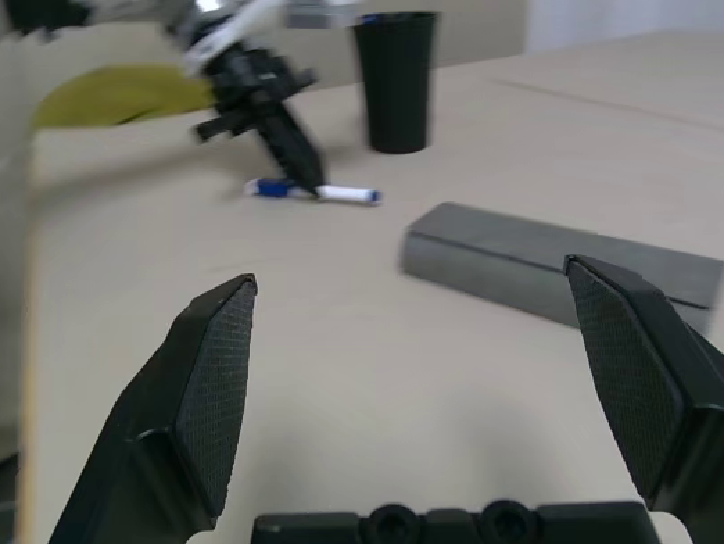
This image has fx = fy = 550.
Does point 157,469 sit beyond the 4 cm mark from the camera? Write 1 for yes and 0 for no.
1
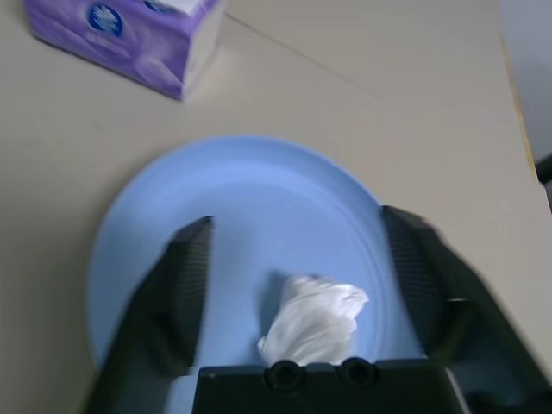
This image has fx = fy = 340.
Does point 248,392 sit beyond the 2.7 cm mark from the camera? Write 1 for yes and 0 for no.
1
